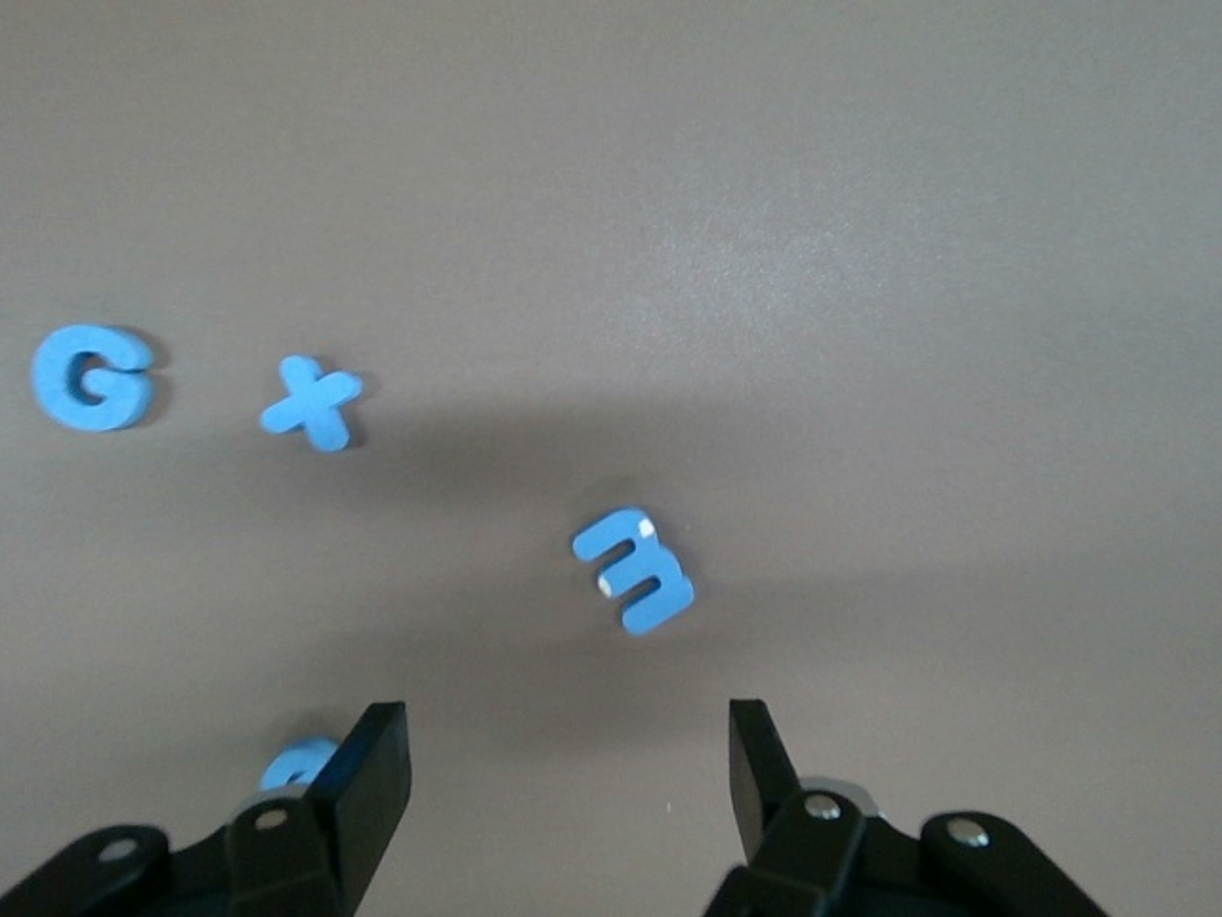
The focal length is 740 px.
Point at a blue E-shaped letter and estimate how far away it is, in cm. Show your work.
Pixel: (634, 568)
Edges: (601, 519), (668, 619)
Apparent span = sqrt((668 - 601)^2 + (619 - 519)^2) = 120 px
True span ≈ 3.7 cm
Depth = focal length * true span / apparent span = 740 * 3.7 / 120 = 22.8 cm
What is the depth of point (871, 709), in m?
0.234
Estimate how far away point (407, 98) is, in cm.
21.2
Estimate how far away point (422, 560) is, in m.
0.229
